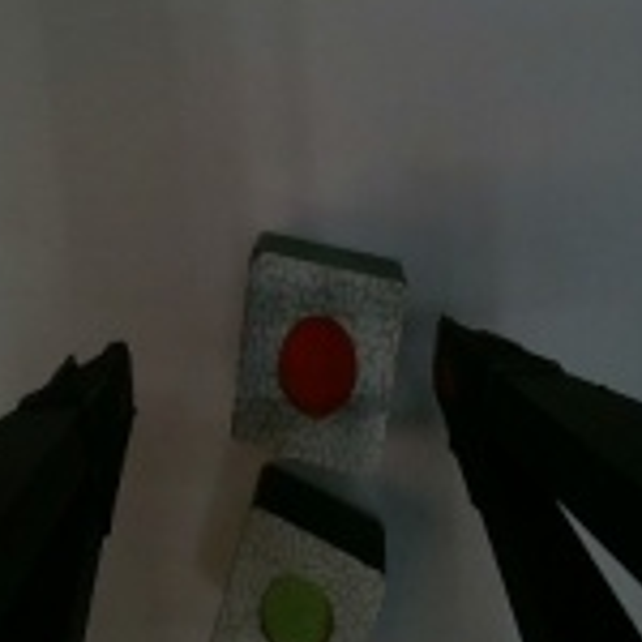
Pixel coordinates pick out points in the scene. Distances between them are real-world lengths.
Q: The spot at x=164, y=515 to the spot at x=79, y=151, how far? Use a full sentence.
A: Measured point to point, the spot at x=164, y=515 and the spot at x=79, y=151 are 0.077 meters apart.
Q: Which one is deeper in the image, the spot at x=434, y=588 or the spot at x=511, y=562? Use a full sentence.
A: When the spot at x=511, y=562 and the spot at x=434, y=588 are compared by camera distance, the farther is the spot at x=434, y=588.
Q: How much distance separates the camera from the spot at x=164, y=515? Use a full sentence.
A: The distance between the camera and the spot at x=164, y=515 comes out to 0.182 meters.
Q: Judging from the image, how far is the spot at x=310, y=507 from the spot at x=434, y=588? Use a full sentence.
A: Measured point to point, the spot at x=310, y=507 and the spot at x=434, y=588 are 0.037 meters apart.
